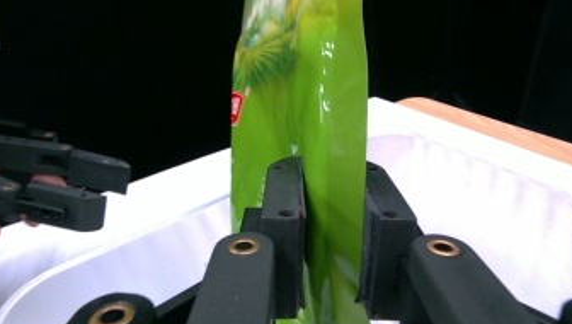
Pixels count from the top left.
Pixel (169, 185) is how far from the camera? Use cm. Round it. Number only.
42

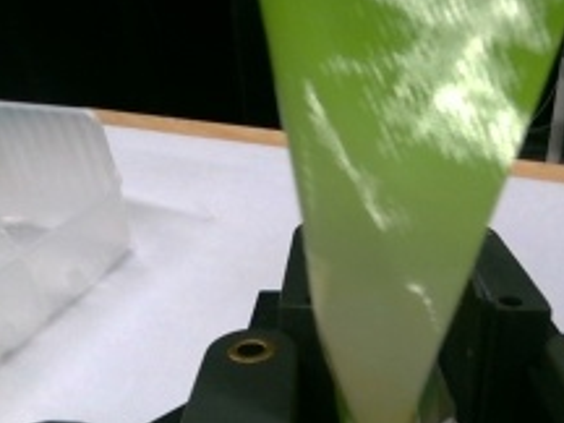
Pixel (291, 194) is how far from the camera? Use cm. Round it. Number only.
43

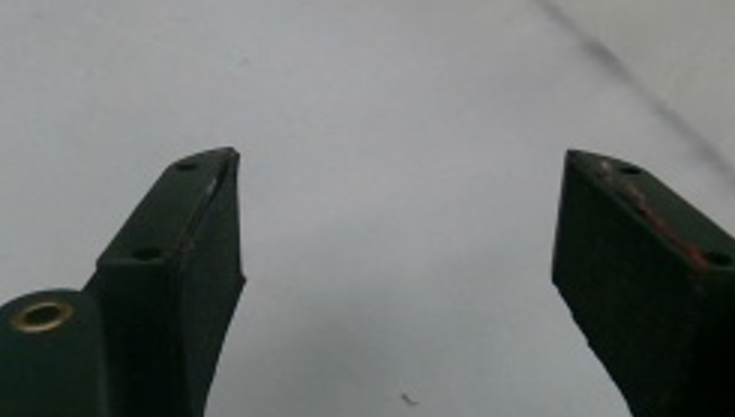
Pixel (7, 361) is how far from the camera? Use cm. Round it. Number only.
6

